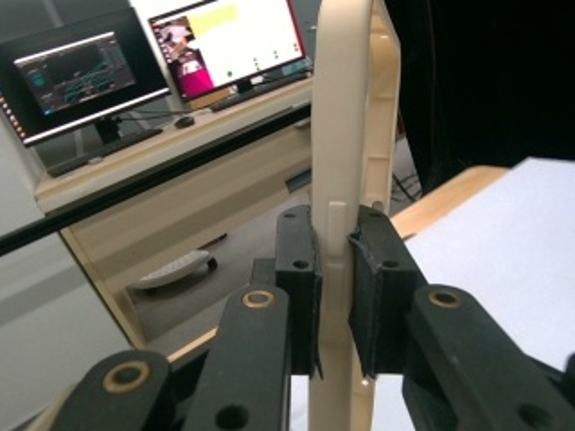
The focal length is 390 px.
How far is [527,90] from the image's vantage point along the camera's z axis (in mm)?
1364

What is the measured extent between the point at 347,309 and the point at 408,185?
6.337 ft

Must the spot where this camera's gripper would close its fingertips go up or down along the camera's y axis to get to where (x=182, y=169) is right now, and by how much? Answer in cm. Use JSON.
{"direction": "up", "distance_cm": 13.3}

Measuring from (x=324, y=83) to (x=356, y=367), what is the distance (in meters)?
0.09

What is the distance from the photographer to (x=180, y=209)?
56.39 inches

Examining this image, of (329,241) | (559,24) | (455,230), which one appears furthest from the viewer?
(559,24)

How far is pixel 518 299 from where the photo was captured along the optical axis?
37.4cm

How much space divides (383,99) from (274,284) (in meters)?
0.09

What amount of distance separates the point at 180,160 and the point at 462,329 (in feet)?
3.51

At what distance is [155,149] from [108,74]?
0.49 meters

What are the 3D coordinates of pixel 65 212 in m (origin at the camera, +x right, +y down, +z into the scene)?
(-0.557, -0.007, 0.978)

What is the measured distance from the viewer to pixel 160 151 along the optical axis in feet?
4.35

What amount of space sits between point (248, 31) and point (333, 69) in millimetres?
1801

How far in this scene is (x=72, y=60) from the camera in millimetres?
1493

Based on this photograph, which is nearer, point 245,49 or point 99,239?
point 99,239

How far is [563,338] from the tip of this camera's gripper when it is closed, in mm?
315

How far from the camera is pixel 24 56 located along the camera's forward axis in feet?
4.67

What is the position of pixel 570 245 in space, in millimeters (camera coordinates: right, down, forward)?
(305, 32, 415)

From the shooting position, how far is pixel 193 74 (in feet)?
5.55

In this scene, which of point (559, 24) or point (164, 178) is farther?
point (559, 24)

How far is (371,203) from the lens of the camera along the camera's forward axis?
150mm

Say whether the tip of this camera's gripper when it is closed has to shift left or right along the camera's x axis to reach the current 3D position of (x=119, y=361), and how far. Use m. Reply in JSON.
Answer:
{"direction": "left", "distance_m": 0.038}

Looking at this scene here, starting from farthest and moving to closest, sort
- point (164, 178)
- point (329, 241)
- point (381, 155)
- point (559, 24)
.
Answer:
point (559, 24) → point (164, 178) → point (381, 155) → point (329, 241)

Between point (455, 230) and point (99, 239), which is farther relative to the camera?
point (99, 239)

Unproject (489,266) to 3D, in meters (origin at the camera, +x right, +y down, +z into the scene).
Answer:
(0.224, 0.057, 0.427)

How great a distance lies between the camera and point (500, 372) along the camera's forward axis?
0.05 m

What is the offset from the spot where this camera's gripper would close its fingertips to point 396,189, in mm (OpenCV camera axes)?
(524, -135, 1795)
